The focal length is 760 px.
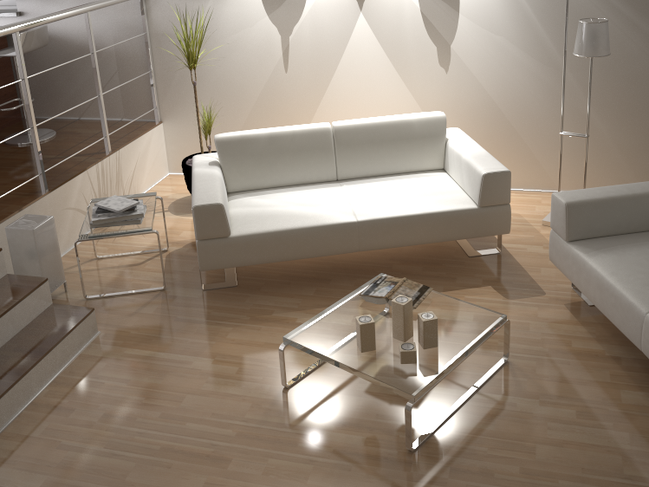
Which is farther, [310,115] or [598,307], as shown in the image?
[310,115]

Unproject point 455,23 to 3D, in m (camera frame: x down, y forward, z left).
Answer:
(-1.49, 5.06, -0.89)

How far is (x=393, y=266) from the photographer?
4.51 meters

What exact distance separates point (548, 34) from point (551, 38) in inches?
1.4

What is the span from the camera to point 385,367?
10.4 feet

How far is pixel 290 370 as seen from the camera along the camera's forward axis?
11.9 feet

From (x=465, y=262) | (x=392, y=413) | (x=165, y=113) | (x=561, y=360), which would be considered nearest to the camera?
(x=392, y=413)

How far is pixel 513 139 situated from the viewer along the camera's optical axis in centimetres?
531

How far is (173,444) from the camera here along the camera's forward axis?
3.21 m

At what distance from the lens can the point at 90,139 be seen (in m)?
5.64

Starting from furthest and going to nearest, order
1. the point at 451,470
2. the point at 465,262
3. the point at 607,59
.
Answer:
the point at 607,59 → the point at 465,262 → the point at 451,470

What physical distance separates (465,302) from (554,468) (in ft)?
2.82

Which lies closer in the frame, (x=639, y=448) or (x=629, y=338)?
(x=639, y=448)

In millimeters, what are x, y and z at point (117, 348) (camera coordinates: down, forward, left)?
(522, 3876, 1040)

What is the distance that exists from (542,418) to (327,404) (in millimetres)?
892

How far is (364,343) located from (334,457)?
1.52ft

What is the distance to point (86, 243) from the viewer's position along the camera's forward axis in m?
5.05

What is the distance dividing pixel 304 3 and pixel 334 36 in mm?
325

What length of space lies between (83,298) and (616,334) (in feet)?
9.32

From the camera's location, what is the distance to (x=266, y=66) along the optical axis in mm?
5558

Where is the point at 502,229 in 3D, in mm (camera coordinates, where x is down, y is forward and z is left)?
(-86, 4356, -1012)

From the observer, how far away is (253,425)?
3.30 metres

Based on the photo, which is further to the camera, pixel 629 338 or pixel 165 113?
pixel 165 113
